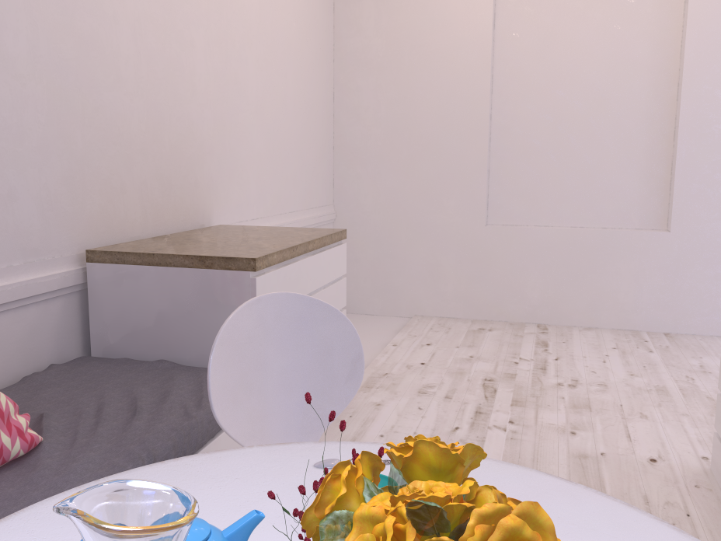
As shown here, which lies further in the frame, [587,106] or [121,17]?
[587,106]

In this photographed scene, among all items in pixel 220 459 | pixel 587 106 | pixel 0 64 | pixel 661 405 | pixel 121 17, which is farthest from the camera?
pixel 587 106

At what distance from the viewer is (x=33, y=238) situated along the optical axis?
7.32ft

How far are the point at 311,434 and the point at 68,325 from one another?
1.16m

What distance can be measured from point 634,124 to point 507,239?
1151 millimetres

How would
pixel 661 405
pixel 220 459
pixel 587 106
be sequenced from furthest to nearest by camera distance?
pixel 587 106 → pixel 661 405 → pixel 220 459

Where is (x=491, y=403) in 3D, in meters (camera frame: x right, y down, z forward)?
(0.63, 0.65, 3.35)

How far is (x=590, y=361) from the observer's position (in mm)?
4091

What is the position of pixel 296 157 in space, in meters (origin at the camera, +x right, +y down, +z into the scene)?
(-0.42, -0.74, 4.48)

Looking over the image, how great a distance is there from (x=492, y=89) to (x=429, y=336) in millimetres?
1850

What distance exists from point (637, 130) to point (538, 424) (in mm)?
2595

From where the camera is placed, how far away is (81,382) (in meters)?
2.11

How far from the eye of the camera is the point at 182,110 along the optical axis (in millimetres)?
3089

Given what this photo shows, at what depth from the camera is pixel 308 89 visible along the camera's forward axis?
4.64m

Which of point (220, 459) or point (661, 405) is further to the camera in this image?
point (661, 405)

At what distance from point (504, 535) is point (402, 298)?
192 inches

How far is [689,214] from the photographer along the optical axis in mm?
4638

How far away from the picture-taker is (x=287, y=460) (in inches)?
48.4

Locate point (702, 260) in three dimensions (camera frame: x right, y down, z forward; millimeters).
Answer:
(2293, -70, 4657)

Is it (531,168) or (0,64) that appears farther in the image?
(531,168)

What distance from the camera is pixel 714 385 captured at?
3661 mm

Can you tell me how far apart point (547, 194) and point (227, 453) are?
4.16m

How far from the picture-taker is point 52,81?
2.28 meters
